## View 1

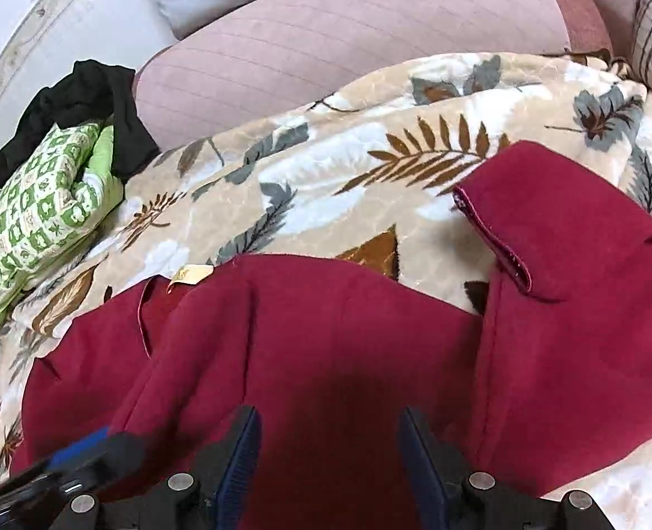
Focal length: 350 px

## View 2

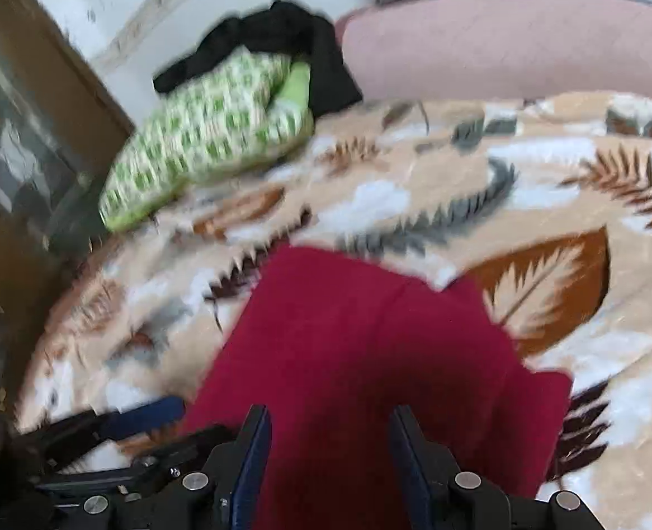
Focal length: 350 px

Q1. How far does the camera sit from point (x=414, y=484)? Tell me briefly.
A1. 72 mm.

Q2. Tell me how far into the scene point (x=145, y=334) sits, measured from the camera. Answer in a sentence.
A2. The depth is 387 mm.

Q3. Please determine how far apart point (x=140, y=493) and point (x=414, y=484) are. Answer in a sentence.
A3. The distance is about 108 mm.

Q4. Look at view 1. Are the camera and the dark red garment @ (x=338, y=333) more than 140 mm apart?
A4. yes

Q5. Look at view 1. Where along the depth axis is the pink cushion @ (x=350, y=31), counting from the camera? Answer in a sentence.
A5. I'd say 358 mm.

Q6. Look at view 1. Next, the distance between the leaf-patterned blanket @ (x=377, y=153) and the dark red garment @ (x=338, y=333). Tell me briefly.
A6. Just about 184 mm.

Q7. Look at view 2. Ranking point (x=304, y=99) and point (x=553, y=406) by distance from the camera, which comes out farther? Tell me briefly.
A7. point (x=304, y=99)

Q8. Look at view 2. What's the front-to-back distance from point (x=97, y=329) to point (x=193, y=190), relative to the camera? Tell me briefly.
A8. By about 186 mm.

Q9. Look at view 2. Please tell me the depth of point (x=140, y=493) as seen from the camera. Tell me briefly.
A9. Around 101 mm.

